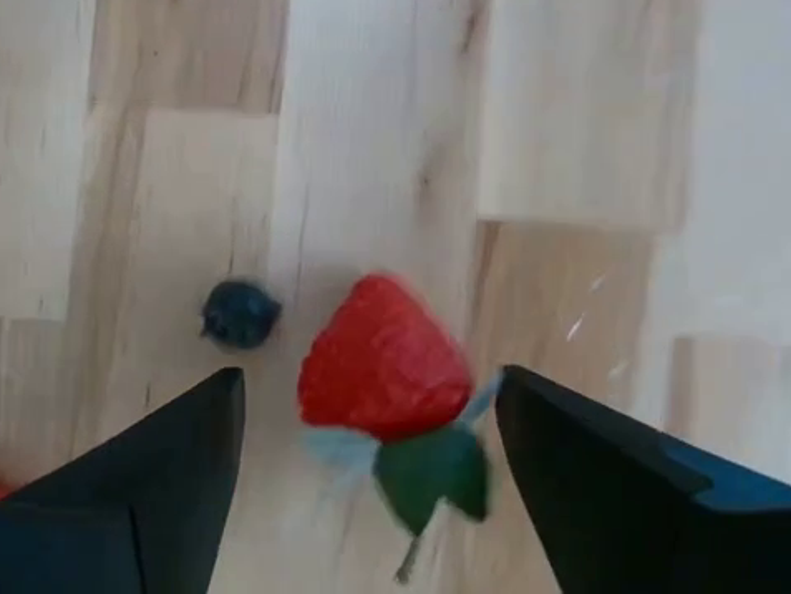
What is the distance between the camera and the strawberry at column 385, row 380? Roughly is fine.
9 cm from the camera.
